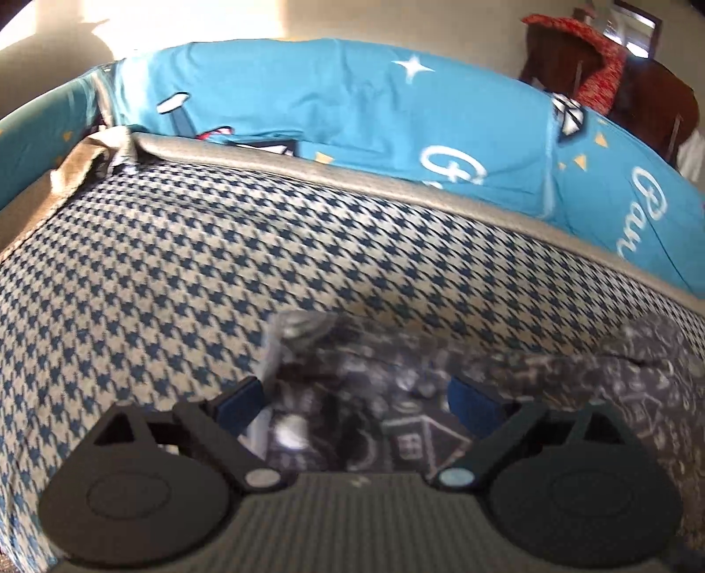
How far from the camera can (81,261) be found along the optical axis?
9.65 inches

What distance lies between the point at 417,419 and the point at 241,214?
0.839ft

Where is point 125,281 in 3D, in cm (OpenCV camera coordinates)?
(-21.3, -2.0, 24.3)

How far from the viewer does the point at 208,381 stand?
0.672 ft

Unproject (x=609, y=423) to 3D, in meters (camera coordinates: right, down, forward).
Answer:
(0.070, 0.033, 0.068)

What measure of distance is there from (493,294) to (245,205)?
0.875ft

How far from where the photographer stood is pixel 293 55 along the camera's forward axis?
1.044 ft

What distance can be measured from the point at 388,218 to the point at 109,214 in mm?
323

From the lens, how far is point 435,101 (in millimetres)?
322

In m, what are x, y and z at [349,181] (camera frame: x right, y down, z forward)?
(-0.012, -0.140, 0.359)

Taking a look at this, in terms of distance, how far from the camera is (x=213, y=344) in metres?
0.224

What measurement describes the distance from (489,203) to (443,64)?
18.2cm

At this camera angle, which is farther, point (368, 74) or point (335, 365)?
point (368, 74)

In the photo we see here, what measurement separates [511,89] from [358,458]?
1.338ft

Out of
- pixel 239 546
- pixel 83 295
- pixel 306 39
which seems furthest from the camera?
pixel 306 39

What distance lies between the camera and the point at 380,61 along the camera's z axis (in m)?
0.311

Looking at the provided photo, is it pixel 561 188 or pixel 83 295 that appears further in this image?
pixel 561 188

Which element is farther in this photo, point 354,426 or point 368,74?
point 368,74

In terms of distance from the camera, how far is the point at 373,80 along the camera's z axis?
321mm

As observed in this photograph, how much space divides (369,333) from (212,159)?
321 mm

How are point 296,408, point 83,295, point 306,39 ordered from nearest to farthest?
point 296,408 < point 83,295 < point 306,39

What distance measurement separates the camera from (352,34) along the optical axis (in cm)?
68.1

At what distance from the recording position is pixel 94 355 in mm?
194
